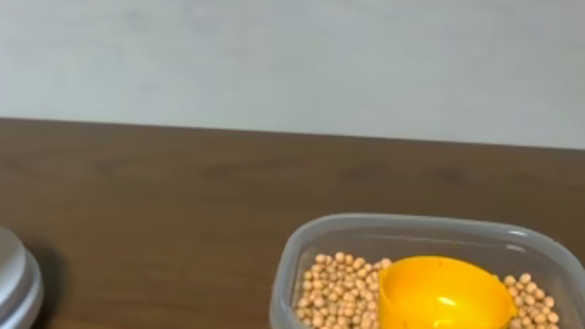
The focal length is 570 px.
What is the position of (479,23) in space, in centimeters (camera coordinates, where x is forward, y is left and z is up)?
(56.0, -18.5, 13.8)

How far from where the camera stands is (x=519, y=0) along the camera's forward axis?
21.51 inches

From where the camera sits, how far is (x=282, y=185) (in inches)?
20.61

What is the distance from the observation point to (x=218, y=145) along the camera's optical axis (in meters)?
0.60

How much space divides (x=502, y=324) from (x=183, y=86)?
452 mm

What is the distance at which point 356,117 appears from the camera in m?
0.61

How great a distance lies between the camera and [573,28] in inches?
21.74

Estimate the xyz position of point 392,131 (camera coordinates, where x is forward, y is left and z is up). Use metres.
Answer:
(0.618, -0.110, 0.035)

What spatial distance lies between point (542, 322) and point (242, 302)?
0.19 metres

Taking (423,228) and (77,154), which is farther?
(77,154)

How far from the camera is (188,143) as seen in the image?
1.973 feet

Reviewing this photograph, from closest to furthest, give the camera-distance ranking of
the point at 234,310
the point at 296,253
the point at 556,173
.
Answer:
the point at 296,253 < the point at 234,310 < the point at 556,173

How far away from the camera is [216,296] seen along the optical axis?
1.244 feet

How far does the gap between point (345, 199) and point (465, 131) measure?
190 millimetres

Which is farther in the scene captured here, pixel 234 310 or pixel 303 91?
pixel 303 91

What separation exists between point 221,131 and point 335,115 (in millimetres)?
125

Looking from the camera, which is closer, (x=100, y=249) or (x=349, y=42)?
(x=100, y=249)

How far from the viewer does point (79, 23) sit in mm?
600

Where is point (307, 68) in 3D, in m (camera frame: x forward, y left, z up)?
(0.595, -0.016, 0.098)

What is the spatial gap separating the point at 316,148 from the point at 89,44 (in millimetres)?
257

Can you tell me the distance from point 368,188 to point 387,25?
0.557 feet

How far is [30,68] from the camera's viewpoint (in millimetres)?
628

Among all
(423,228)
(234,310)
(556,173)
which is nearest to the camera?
(423,228)
